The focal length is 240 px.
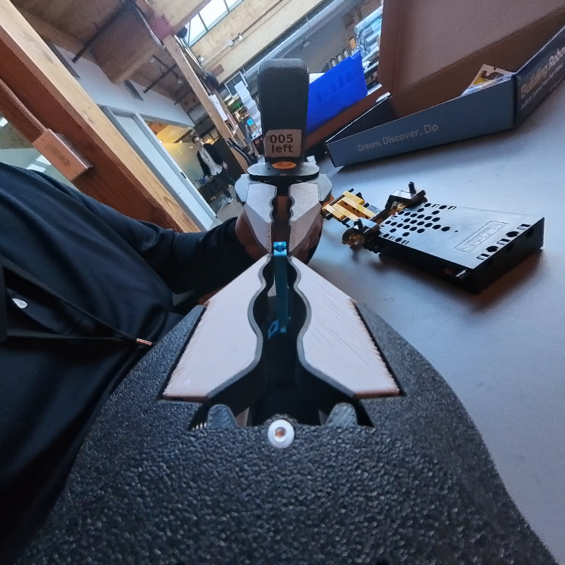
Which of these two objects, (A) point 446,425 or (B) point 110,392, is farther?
(B) point 110,392

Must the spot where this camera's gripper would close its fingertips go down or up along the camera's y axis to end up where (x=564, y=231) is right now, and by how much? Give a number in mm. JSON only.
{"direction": "up", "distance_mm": 21}

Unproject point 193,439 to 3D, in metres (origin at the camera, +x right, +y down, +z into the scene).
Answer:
(-0.019, 0.033, 0.050)

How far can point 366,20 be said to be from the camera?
3.370m

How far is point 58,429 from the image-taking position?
18.1 centimetres

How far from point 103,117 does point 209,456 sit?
111.7 centimetres

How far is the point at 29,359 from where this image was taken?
188mm

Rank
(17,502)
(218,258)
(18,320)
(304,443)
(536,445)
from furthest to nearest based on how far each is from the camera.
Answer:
1. (218,258)
2. (18,320)
3. (17,502)
4. (536,445)
5. (304,443)

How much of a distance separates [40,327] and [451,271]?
1.109 ft

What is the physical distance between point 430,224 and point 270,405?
0.650 ft

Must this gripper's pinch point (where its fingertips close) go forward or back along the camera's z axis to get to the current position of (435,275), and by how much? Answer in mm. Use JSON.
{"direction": "forward", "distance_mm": 36}

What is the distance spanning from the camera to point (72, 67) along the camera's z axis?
3123 mm

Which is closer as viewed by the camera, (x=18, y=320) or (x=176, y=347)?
(x=176, y=347)

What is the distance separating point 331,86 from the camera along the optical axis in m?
0.649

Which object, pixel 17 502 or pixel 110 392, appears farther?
pixel 110 392

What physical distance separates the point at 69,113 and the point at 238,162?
186.05 inches

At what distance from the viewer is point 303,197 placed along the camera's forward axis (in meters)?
0.200

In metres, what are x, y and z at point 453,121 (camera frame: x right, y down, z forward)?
(0.233, -0.220, 0.323)

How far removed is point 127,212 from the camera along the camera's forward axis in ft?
2.696

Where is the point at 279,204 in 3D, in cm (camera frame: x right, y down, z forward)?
(-0.3, -8.0, 24.2)

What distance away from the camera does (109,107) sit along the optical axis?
3.461 m

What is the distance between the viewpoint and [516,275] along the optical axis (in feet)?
0.514

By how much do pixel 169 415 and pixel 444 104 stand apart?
1.465 feet

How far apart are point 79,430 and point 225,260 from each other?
0.249 meters

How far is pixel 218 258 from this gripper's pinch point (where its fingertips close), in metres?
0.248

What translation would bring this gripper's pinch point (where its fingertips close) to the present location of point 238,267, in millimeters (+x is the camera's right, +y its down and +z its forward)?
(-68, -10, 221)

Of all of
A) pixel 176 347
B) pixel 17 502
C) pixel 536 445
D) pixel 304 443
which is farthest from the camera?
pixel 17 502
